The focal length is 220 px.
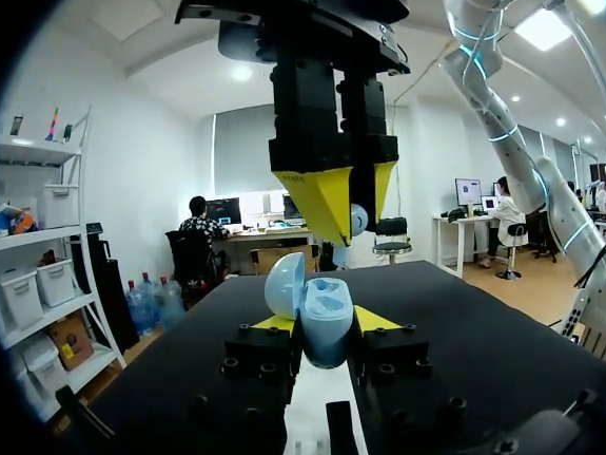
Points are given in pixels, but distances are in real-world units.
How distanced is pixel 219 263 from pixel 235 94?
2.088m

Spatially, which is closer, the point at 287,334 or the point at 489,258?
the point at 287,334

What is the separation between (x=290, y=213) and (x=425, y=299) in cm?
240.7

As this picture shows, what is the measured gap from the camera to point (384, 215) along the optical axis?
2.844 meters

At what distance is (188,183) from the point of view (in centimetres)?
276.1

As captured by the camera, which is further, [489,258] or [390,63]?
[489,258]

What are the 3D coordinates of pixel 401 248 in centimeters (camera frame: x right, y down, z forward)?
(84.3, 18.6, 178.4)

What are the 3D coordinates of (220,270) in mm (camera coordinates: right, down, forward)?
(-870, 451, 2199)

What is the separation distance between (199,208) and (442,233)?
296.7 cm

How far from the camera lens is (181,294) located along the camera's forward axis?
1718 mm

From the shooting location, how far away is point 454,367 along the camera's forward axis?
0.620ft

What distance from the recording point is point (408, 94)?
94.79 inches

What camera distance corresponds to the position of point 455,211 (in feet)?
6.701

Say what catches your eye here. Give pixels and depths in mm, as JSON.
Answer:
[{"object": "small light-blue plastic earbud case", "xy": [325, 320], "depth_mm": 89}, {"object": "small round light-blue earbud", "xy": [357, 220], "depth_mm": 99}]

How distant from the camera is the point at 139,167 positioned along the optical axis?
1823mm

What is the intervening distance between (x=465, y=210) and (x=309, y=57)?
273.8 cm

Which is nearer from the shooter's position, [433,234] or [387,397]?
[387,397]

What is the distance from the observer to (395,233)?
6.547 ft
